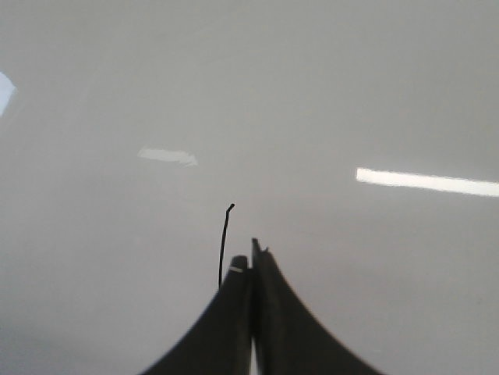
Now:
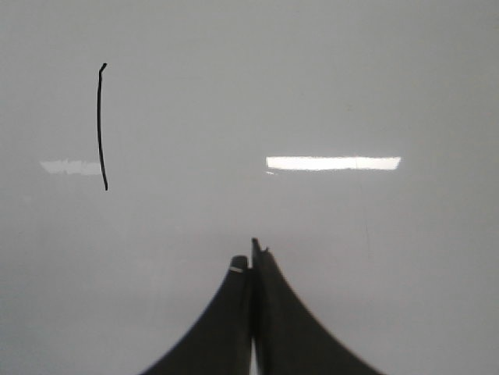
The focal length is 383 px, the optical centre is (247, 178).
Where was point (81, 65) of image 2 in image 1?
[211, 202]
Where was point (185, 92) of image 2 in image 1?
[304, 247]
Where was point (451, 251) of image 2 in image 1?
out of view
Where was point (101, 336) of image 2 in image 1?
out of view
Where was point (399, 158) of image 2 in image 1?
out of view
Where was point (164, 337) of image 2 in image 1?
out of view
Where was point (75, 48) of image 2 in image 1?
[207, 185]
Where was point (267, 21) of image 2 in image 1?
[398, 192]
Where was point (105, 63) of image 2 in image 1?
[233, 204]
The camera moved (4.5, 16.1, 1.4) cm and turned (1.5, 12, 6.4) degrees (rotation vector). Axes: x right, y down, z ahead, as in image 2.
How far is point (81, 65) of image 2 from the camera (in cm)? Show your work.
Same point in image 1: (211, 202)
Lens distortion: small
With the camera's turn undone = (211, 202) rotated by (-1.5, -12, -6.4) degrees = (131, 222)
Disparity in y = 222 - 65 = 157 px
Pixels from centre = 222 - 178 = 44 px
Depth = (focal length * move down - pixels from centre * move ahead) / disparity = (383 * 16.1 - 44 * 1.4) / 157 = (6166.3 - 61.6) / 157 = 6104.7 / 157 = 38.9 cm
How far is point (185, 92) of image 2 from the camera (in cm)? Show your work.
Same point in image 1: (304, 247)
Lens distortion: small
With the camera's turn undone = (304, 247) rotated by (-1.5, -12, -6.4) degrees = (231, 254)
Disparity in y = 254 - 92 = 162 px
Pixels from centre = 254 - 178 = 76 px
Depth = (focal length * move down - pixels from centre * move ahead) / disparity = (383 * 16.1 - 76 * 1.4) / 162 = (6166.3 - 106.4) / 162 = 6059.9 / 162 = 37.4 cm
